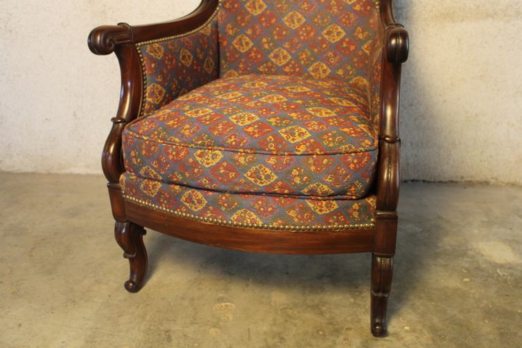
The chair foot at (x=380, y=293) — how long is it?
17.0 centimetres
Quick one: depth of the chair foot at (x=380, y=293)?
169.1 centimetres
